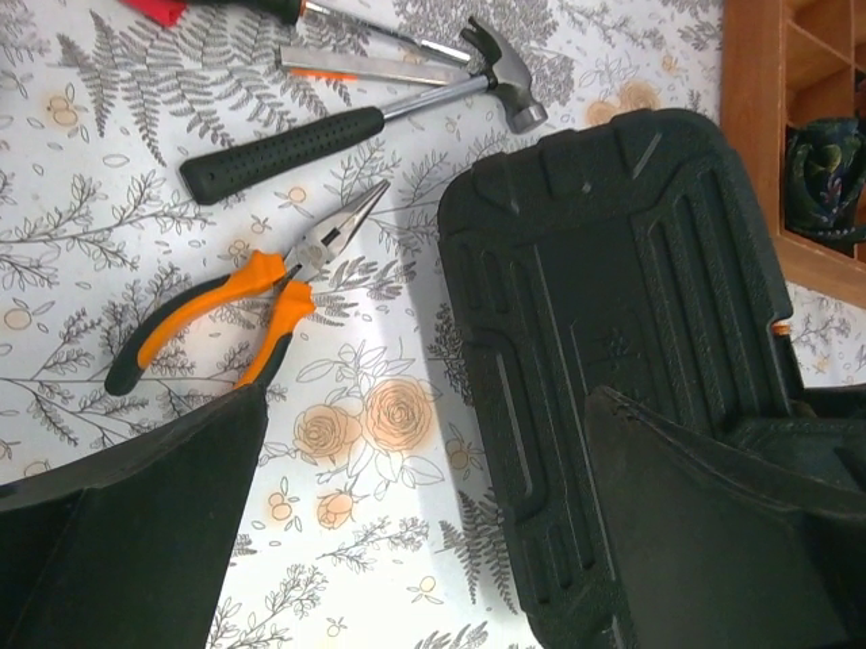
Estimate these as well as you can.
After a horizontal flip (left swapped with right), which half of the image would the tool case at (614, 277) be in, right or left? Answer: Left
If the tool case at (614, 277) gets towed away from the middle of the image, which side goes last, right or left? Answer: Left
